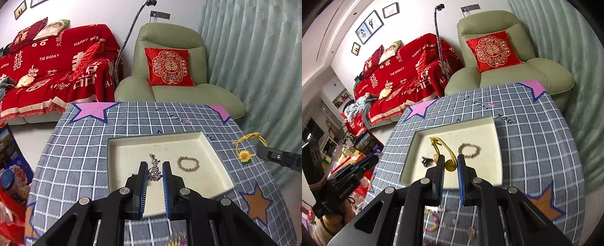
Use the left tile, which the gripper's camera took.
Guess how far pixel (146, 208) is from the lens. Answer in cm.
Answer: 23.3 centimetres.
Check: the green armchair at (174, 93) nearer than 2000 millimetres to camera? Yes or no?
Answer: Yes.
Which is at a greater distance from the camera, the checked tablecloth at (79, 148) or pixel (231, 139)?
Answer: Pixel (231, 139).
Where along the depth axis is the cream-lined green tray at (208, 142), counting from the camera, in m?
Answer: 0.374 metres.
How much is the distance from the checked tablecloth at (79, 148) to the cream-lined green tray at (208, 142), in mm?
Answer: 384 millimetres.
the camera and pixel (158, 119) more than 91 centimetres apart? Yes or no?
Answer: No.
